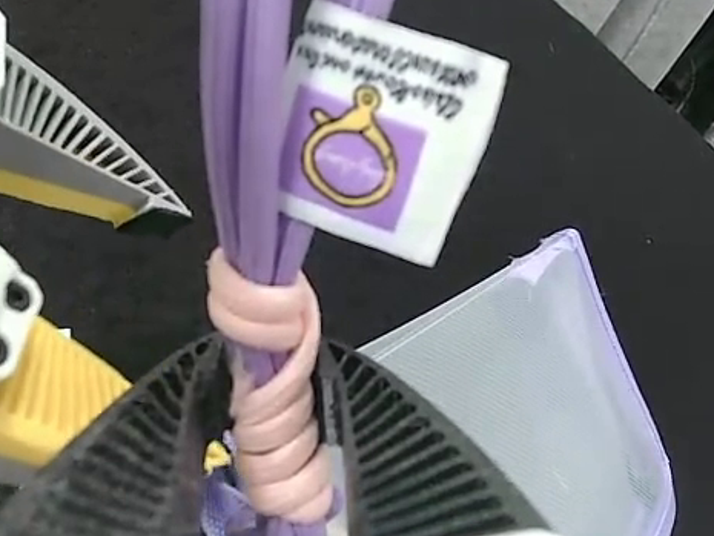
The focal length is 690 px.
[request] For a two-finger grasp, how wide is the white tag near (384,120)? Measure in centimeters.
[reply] 2.8 cm
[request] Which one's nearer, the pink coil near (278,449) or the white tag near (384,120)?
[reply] the white tag
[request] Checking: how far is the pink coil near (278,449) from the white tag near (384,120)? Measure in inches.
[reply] 2.4 in
